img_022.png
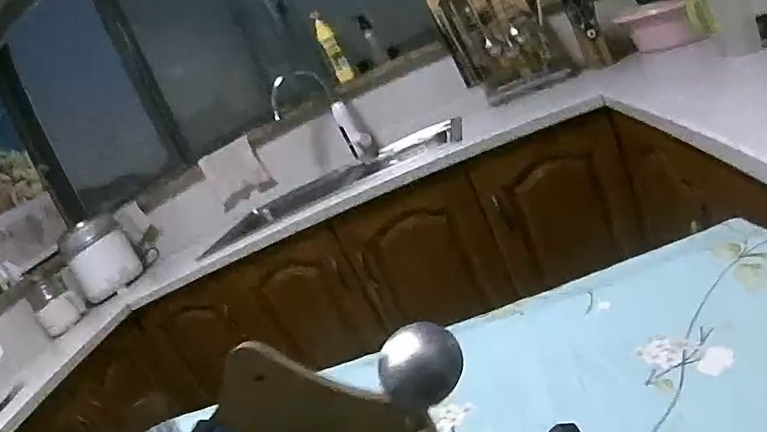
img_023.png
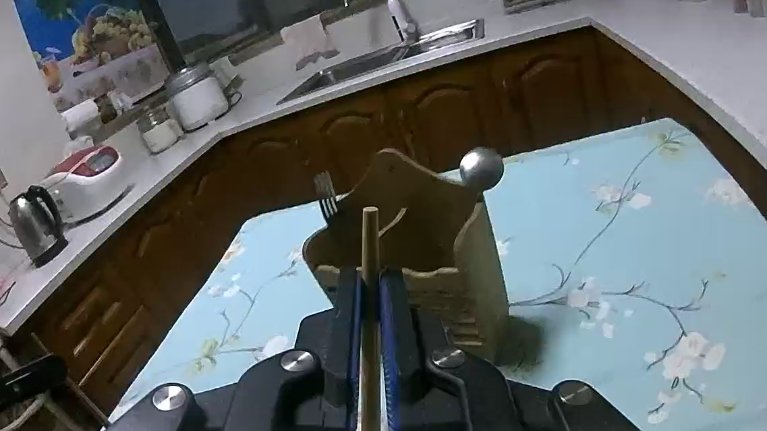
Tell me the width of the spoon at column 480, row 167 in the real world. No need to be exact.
4 cm

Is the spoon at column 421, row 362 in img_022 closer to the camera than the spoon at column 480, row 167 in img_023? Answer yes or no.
Yes

